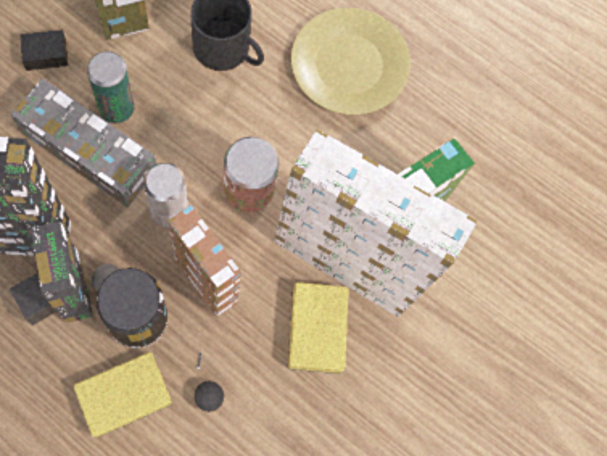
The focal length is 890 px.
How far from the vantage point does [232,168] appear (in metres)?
1.155

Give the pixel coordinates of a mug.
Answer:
(222, 21)

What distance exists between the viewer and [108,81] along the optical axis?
114.8 centimetres

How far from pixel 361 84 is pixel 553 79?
289mm

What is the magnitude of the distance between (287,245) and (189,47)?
0.346 meters

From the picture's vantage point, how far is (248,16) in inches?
49.78

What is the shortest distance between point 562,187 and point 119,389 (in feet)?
2.246

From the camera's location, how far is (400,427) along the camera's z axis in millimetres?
1191

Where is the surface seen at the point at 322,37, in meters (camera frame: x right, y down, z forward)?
(0.029, -0.288, 1.336)

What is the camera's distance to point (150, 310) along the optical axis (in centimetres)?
107.0

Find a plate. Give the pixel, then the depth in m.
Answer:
(350, 60), 1.333 m

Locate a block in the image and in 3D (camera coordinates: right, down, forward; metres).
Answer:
(44,50), at (-0.380, -0.260, 1.263)

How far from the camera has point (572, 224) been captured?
1.294 metres

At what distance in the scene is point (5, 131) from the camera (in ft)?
4.118

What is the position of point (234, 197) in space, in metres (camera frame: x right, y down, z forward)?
(-0.095, -0.042, 1.208)

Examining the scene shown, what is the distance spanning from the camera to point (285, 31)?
1.342 m

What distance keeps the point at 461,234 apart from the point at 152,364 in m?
0.445
